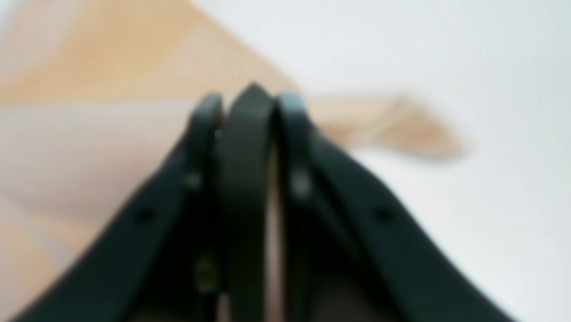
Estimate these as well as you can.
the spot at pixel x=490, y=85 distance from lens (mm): 231
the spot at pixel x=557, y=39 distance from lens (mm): 233
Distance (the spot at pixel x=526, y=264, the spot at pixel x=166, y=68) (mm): 167
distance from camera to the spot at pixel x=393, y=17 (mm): 241
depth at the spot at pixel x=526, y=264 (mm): 216
